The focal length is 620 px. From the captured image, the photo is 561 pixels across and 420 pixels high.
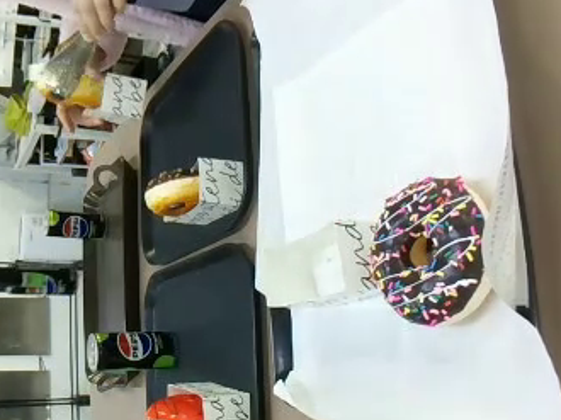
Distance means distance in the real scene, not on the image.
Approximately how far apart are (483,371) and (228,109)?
42.7 centimetres

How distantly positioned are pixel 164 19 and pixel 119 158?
244mm

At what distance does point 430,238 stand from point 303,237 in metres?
0.17

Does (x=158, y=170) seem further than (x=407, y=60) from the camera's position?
Yes

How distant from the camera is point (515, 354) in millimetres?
318

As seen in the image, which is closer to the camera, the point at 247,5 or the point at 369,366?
the point at 369,366

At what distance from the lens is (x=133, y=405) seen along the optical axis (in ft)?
2.76

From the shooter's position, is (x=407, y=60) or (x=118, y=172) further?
(x=118, y=172)

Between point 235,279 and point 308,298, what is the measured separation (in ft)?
0.57

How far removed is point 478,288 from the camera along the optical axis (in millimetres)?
328

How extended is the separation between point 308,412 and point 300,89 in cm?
27.8

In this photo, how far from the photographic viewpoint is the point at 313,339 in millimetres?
505

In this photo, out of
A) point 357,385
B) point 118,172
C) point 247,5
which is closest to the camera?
point 357,385

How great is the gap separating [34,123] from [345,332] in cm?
281.8

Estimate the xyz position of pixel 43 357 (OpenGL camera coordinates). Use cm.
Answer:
(-142.7, -88.1, -347.6)

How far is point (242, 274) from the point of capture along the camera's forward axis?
2.047ft

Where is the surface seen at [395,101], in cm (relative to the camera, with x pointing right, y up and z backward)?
(8.4, 7.9, -44.1)

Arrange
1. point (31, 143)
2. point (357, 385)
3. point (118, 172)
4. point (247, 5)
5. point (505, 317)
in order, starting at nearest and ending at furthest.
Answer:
point (505, 317) → point (357, 385) → point (247, 5) → point (118, 172) → point (31, 143)

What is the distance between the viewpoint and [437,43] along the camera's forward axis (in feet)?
1.31

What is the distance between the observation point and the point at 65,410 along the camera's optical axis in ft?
11.31

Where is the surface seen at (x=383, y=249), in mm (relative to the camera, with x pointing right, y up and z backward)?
(66, -24, -394)

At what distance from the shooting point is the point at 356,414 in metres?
0.44

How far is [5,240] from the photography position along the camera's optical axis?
3.66 metres
